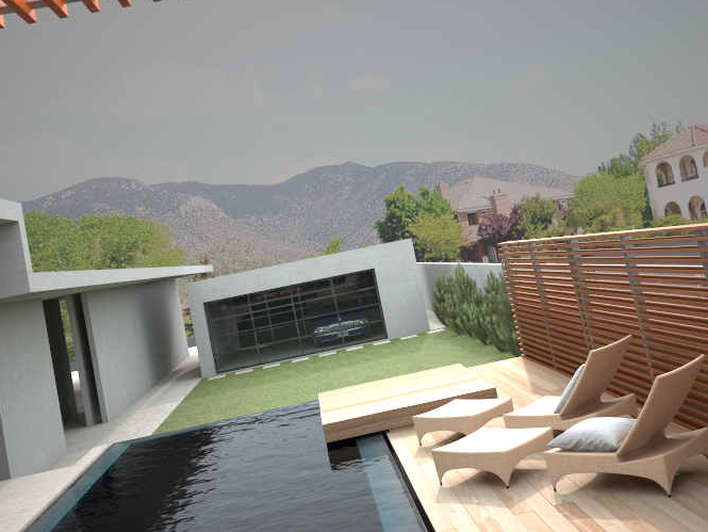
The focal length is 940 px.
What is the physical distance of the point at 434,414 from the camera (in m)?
9.81

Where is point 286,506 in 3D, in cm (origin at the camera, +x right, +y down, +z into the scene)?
(-58, 209, 851)

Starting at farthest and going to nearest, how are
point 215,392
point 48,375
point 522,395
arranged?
point 215,392
point 48,375
point 522,395

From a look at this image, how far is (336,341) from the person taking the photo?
92.6 ft

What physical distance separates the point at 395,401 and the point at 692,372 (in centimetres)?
488

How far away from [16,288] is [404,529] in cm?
694

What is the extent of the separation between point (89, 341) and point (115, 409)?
6.45ft

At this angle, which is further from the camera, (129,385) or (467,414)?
(129,385)

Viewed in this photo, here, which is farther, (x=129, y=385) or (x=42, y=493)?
(x=129, y=385)

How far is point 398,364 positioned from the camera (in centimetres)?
2172

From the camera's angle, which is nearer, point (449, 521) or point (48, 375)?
point (449, 521)

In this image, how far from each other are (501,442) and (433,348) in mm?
15529

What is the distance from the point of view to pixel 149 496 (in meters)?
10.1

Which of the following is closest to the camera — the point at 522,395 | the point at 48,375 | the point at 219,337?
the point at 522,395

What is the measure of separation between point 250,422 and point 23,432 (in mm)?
4530

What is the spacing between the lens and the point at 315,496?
8.69m

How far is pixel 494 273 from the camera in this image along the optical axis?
2221 centimetres

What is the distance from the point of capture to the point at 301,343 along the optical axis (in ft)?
92.4

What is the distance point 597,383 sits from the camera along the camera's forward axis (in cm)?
861

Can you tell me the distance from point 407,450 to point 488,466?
206cm

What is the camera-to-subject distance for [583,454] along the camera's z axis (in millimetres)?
7053

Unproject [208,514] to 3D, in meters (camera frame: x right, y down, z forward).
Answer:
(-1.32, 2.23, 8.84)

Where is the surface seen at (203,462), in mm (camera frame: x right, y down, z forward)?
(-1756, 2275, 11361)
